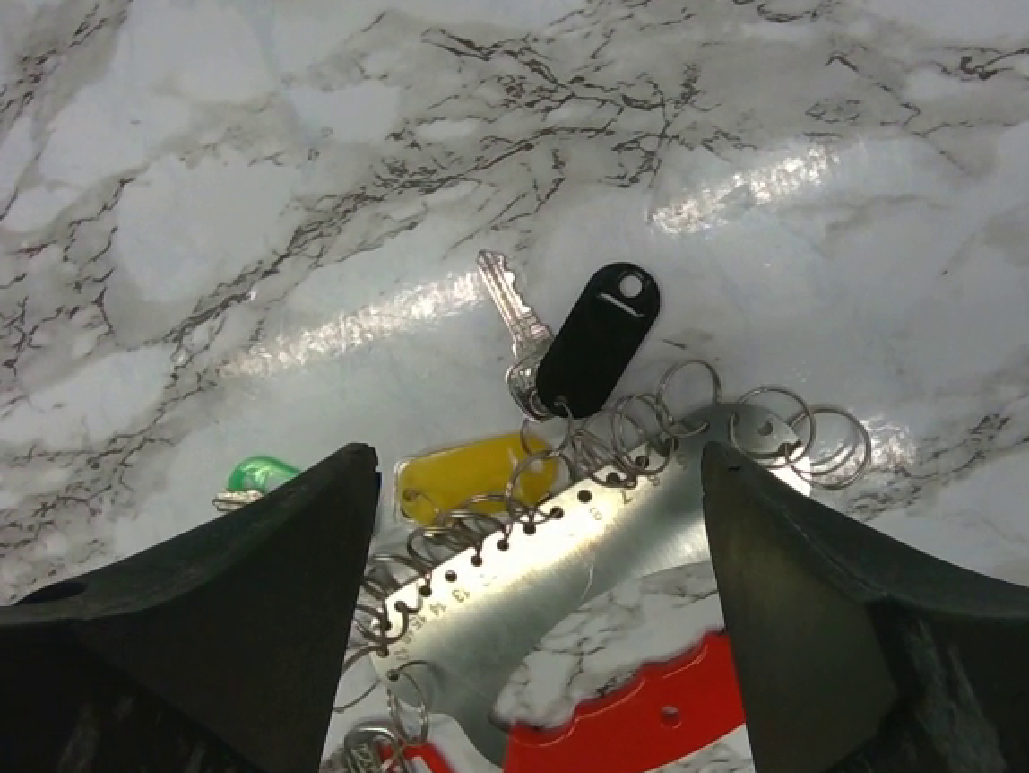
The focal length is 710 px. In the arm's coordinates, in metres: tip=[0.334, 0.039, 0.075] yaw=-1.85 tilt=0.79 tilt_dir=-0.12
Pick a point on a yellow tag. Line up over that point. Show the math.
Yellow tag: at (438, 479)
Going straight down, the gripper lands at: (576, 414)
Offset right in the image ≈ -0.043 m
Offset up in the image ≈ -0.022 m
Image right, in the arm's axes = (cos(yaw), sin(yaw)) = (cos(-1.85), sin(-1.85)) = (-0.276, -0.961)
Image up, in the arm's axes = (-sin(yaw), cos(yaw)) = (0.961, -0.276)
Move = offset right · image right + offset up · image up = -0.043 · (-0.276, -0.961) + (-0.022) · (0.961, -0.276) = (-0.009, 0.047) m
Goal = tip + move = (0.334, 0.039) + (-0.009, 0.047) = (0.325, 0.086) m
Distance to move = √((-0.009)² + 0.047²) = 0.048 m
Lined up to begin with (within 0.02 m)? 0.048 ≥ 0.02, so no
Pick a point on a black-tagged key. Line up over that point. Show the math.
Black-tagged key: at (608, 321)
Going straight down, the gripper lands at: (576, 414)
Offset right in the image ≈ 0.010 m
Offset up in the image ≈ 0.027 m
Image right, in the arm's axes = (cos(yaw), sin(yaw)) = (cos(-1.85), sin(-1.85)) = (-0.276, -0.961)
Image up, in the arm's axes = (-sin(yaw), cos(yaw)) = (0.961, -0.276)
Move = offset right · image right + offset up · image up = 0.010 · (-0.276, -0.961) + 0.027 · (0.961, -0.276) = (0.023, -0.017) m
Goal = tip + move = (0.334, 0.039) + (0.023, -0.017) = (0.357, 0.022) m
Distance to move = √(0.023² + (-0.017)²) = 0.029 m
Lined up to begin with (within 0.02 m)? 0.029 ≥ 0.02, so no
